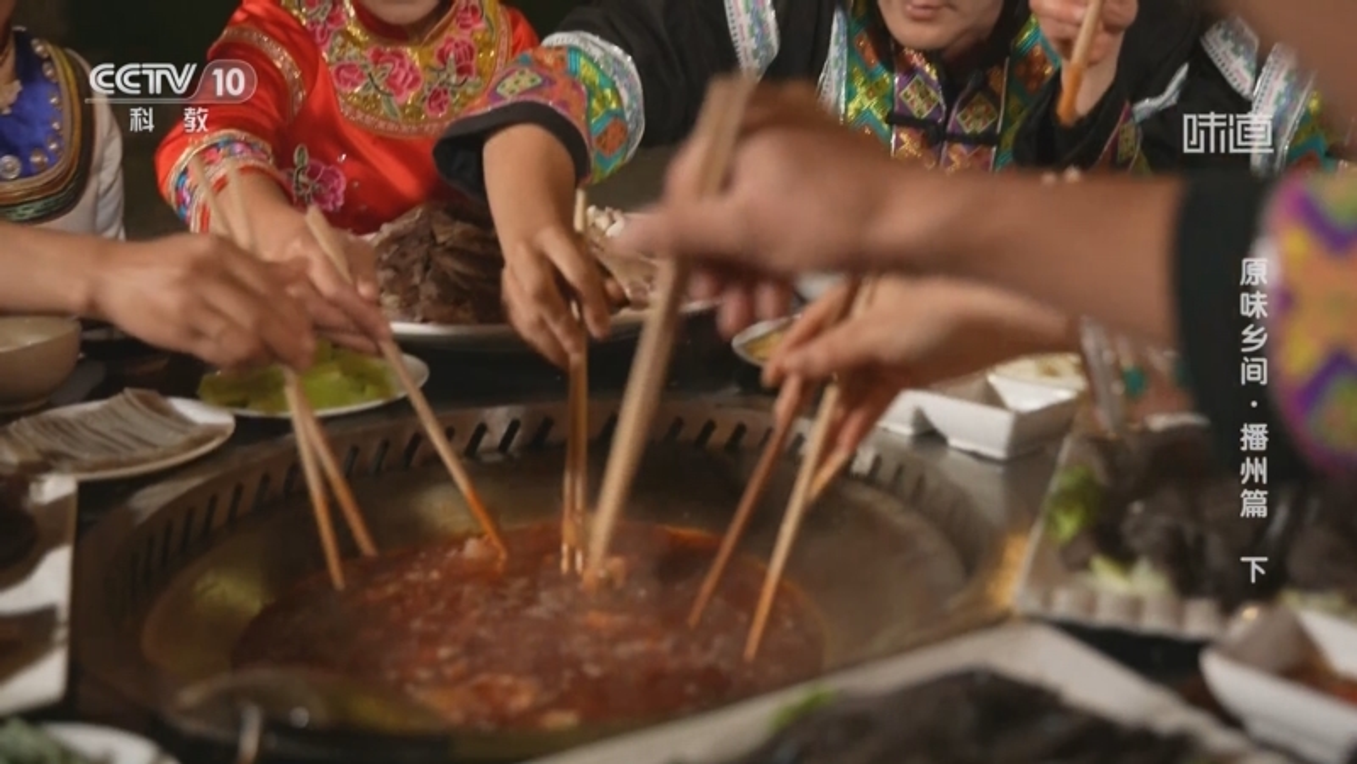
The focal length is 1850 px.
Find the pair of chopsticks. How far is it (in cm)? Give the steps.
Pixel: (660, 326)
Edge pixels: (589, 586), (737, 77)
Size in pixels = √((737 − 589)² + (586 − 77)²) = 530 px
True size ≈ 25.3 cm
Depth = focal length × true size ÷ size in pixels = 1850 × 25.3 ÷ 530 = 88.3 cm
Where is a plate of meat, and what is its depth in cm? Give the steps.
Pixel: (469, 277)
Edge pixels: (377, 274), (709, 304)
Size in pixels = √((709 − 377)² + (304 − 274)²) = 333 px
True size ≈ 24.4 cm
Depth = focal length × true size ÷ size in pixels = 1850 × 24.4 ÷ 333 = 135.6 cm
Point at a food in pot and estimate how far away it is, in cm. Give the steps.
Pixel: (540, 630)
Edge pixels: (250, 625), (820, 635)
Size in pixels = √((820 − 250)² + (635 − 625)²) = 570 px
True size ≈ 30.4 cm
Depth = focal length × true size ÷ size in pixels = 1850 × 30.4 ÷ 570 = 98.7 cm
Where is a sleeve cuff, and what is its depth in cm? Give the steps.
Pixel: (1218, 311)
Edge pixels: (1205, 175), (1279, 481)
Size in pixels = √((1279 − 1205)² + (481 − 175)²) = 315 px
True size ≈ 12.8 cm
Depth = focal length × true size ÷ size in pixels = 1850 × 12.8 ÷ 315 = 75.2 cm
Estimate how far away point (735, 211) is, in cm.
78.2
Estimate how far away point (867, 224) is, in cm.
77.6
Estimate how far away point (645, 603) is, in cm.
102.2
